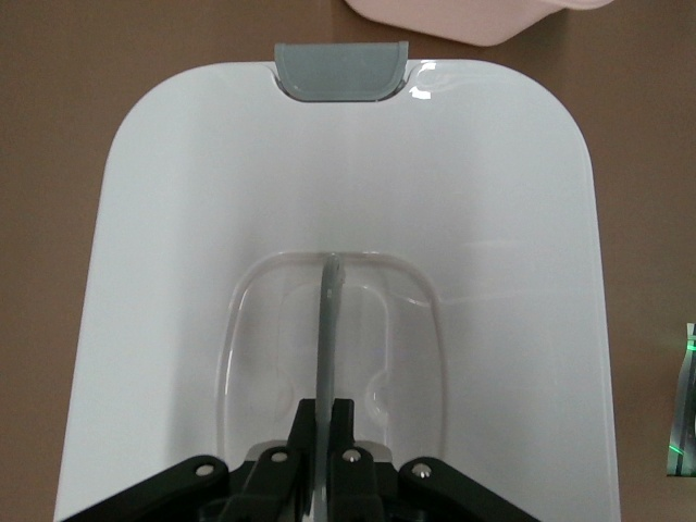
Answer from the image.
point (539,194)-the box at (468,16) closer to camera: point (539,194)
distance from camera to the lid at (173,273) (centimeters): 18.9
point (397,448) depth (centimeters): 18.6
